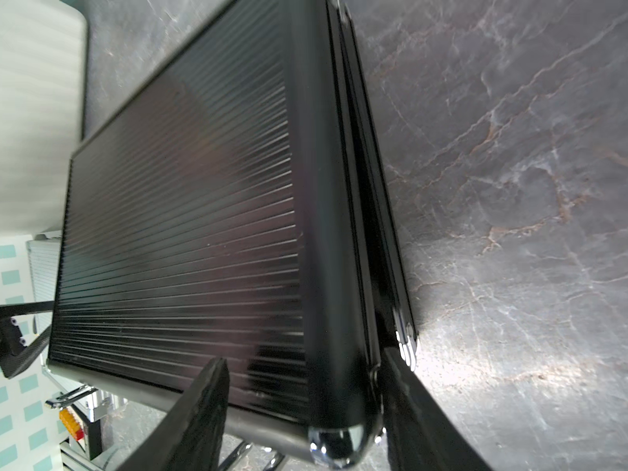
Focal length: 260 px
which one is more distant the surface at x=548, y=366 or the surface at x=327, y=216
The surface at x=548, y=366
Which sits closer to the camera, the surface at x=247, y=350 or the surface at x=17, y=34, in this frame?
The surface at x=247, y=350
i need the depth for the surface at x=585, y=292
13.3 centimetres
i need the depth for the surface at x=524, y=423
15.1 centimetres
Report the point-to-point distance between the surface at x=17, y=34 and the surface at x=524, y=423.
58.4 centimetres
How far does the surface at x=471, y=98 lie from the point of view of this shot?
14.6 centimetres
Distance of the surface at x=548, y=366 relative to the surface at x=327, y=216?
14.3 centimetres
